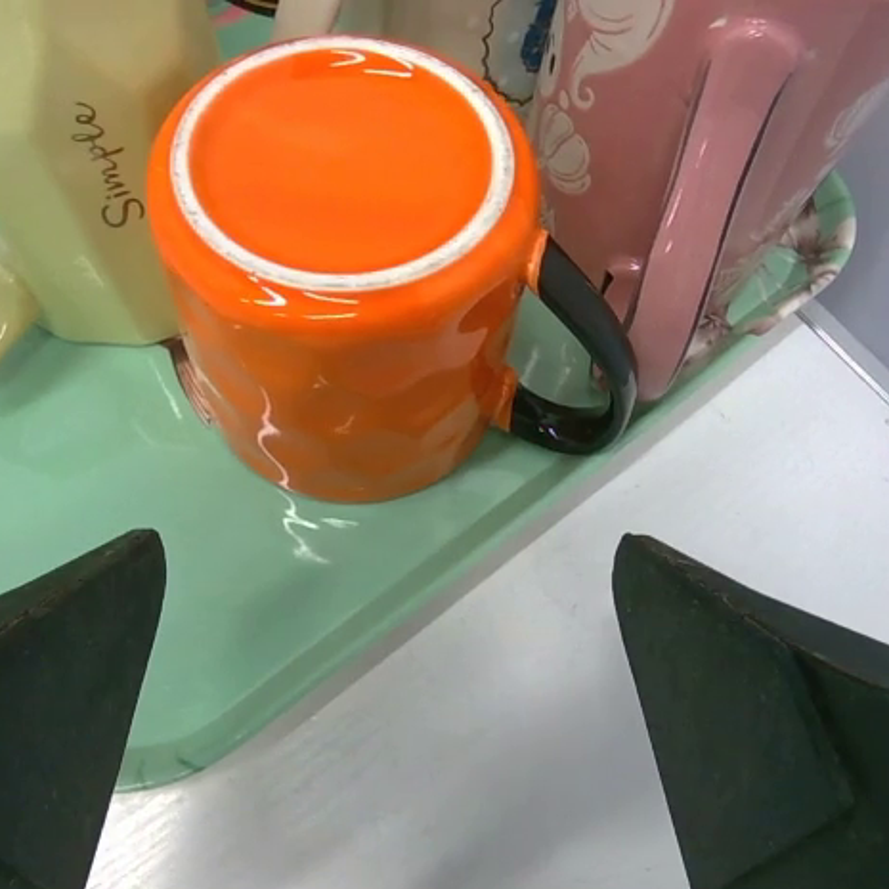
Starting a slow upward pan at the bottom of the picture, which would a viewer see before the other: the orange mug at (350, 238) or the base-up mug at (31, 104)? the orange mug
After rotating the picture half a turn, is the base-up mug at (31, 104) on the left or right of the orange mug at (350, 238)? right
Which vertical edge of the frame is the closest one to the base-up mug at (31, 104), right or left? left
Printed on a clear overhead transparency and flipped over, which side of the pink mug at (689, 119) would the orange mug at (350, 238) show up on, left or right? right
